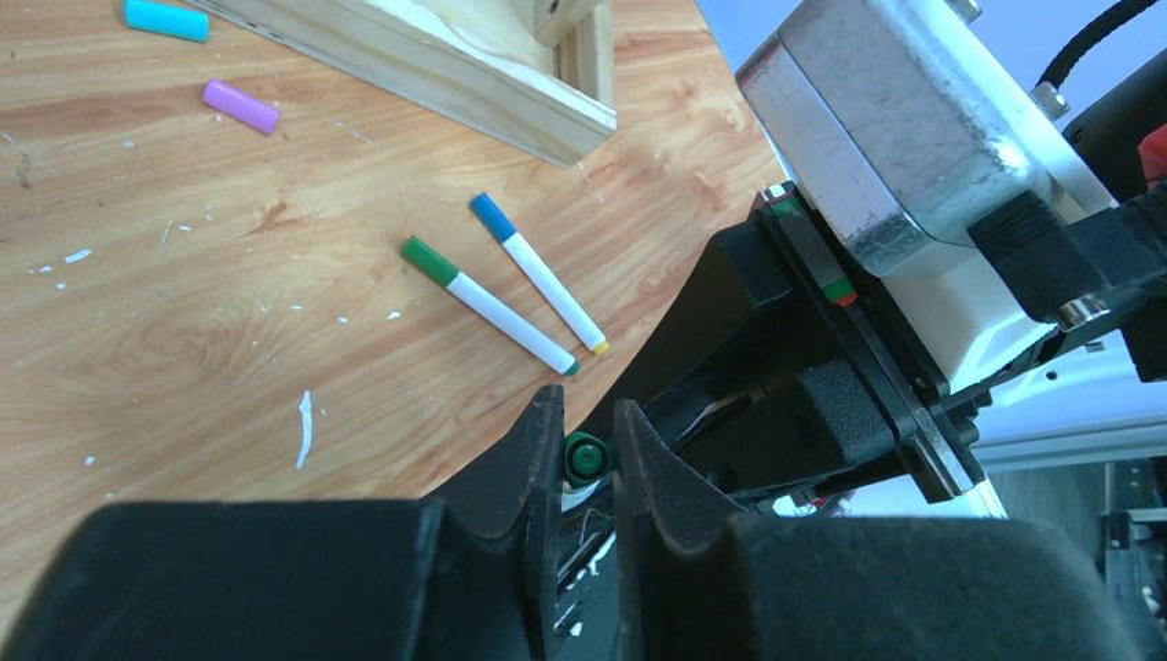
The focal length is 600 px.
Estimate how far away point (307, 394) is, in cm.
26.5
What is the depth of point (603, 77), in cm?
38.5
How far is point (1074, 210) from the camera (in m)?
0.08
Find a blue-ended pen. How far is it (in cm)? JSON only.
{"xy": [541, 270], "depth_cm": 36.2}
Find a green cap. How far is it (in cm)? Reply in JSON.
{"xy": [586, 456], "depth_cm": 13.3}
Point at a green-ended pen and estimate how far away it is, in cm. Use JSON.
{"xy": [489, 305], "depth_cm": 33.1}
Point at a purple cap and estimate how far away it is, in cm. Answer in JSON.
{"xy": [241, 105], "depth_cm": 27.2}
